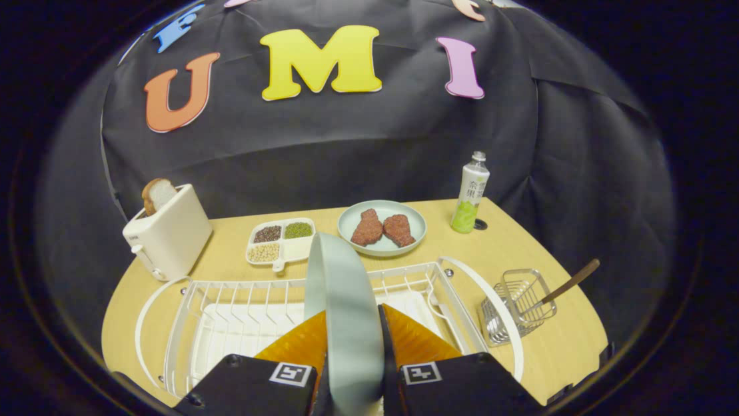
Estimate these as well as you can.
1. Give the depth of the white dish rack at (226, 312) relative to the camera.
About 25.2 centimeters from the camera.
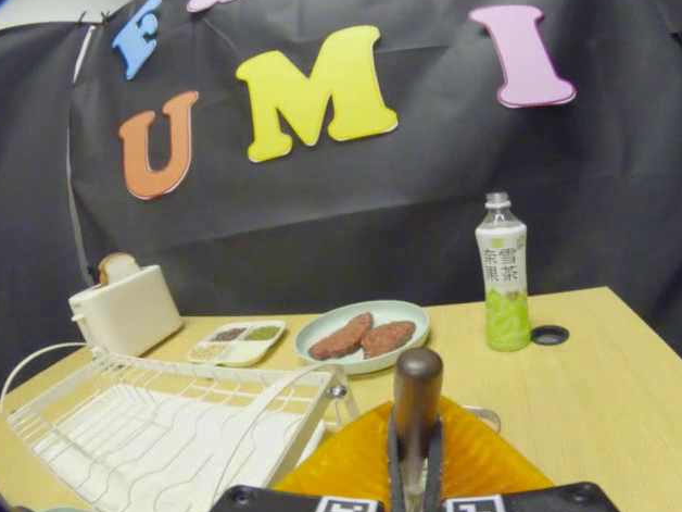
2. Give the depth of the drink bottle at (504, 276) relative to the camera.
About 34.6 centimeters from the camera.
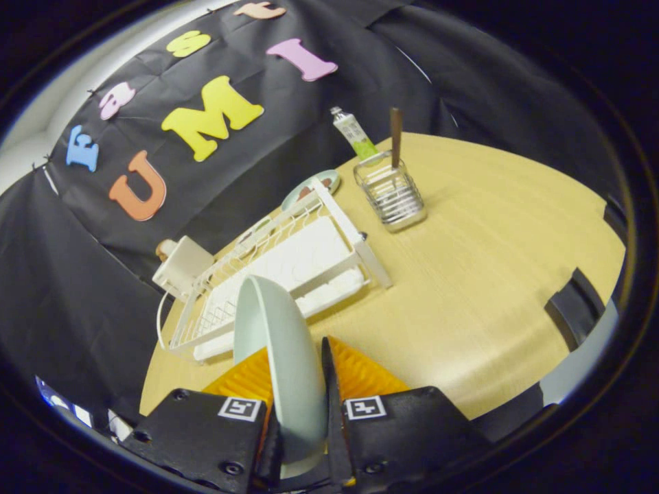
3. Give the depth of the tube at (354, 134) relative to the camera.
About 48.2 centimeters from the camera.
